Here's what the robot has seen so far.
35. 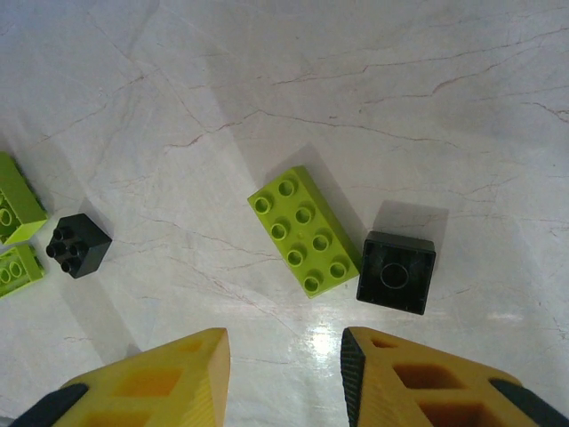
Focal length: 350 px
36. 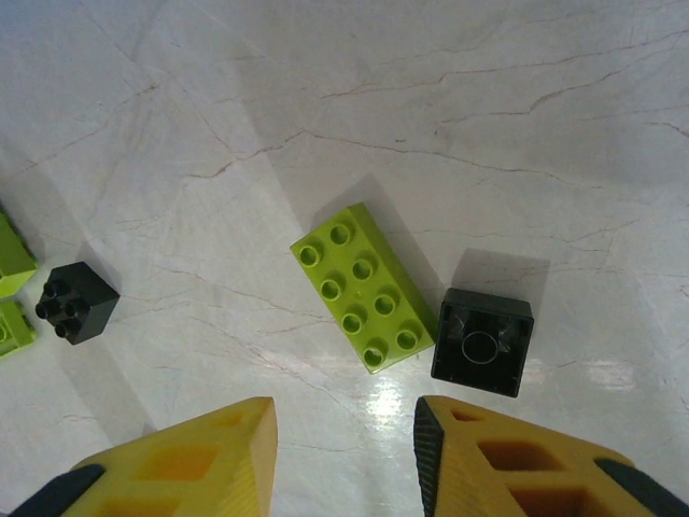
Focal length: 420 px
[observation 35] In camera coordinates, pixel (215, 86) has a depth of 20 cm.
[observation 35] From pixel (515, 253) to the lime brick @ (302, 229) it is 10 cm.
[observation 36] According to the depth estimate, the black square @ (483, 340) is 15 cm from the camera.
